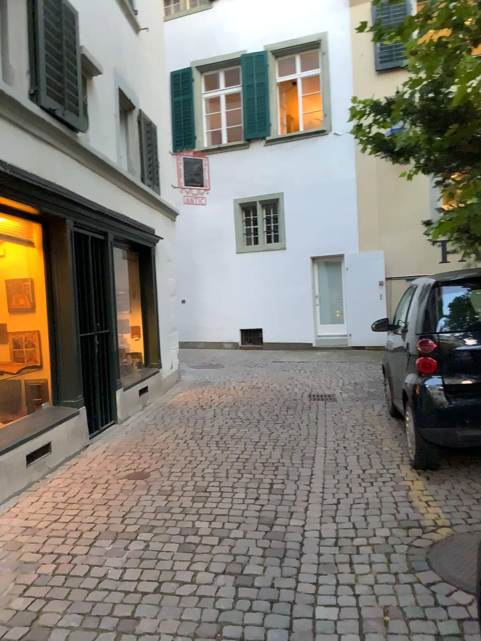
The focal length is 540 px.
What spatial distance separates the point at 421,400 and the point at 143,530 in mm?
2152

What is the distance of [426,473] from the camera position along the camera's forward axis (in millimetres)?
4039

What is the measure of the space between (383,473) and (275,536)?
51.5 inches

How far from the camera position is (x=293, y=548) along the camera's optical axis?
296 centimetres

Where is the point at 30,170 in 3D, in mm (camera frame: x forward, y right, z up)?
(4129, -1614, 1104)

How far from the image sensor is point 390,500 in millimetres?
3547

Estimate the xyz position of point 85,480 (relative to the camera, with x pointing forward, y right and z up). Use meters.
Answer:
(4.06, -1.17, -1.27)

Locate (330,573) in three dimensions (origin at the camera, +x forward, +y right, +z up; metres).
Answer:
(2.69, 0.46, -1.30)

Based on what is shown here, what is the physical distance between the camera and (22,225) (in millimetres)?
4500

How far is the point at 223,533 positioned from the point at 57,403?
7.93 feet

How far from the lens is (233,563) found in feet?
9.23

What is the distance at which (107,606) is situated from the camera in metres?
2.44

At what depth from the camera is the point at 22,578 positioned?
8.76 feet

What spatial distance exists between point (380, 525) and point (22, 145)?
3777mm

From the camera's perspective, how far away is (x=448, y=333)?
3.92 m

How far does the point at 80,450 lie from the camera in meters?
4.85
